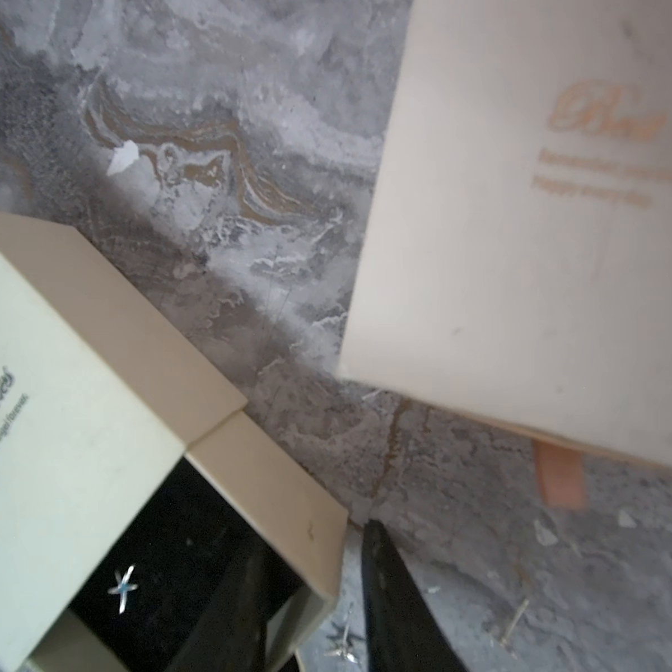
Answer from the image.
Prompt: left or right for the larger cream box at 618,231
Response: Right.

